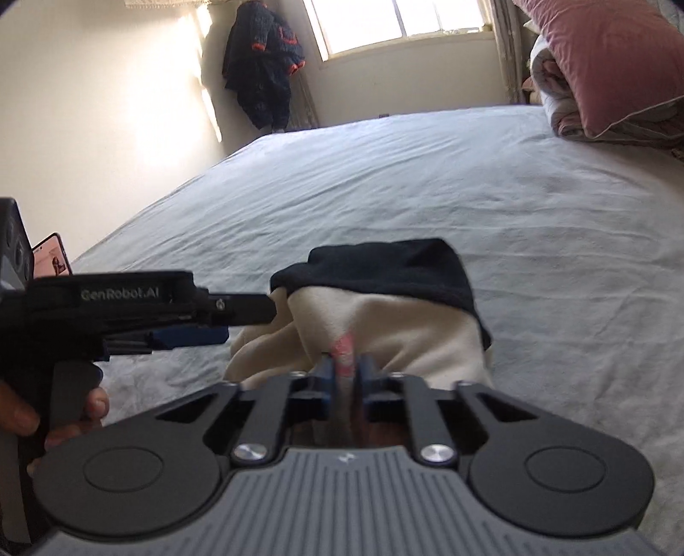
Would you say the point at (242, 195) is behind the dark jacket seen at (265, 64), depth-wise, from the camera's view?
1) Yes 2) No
2)

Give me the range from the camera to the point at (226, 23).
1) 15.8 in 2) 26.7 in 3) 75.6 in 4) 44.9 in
3)

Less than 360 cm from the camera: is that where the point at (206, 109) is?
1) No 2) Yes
2)

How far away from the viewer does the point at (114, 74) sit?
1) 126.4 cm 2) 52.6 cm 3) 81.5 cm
1)

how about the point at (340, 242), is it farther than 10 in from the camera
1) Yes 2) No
1)

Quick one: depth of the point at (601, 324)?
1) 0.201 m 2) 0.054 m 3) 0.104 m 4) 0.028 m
1)

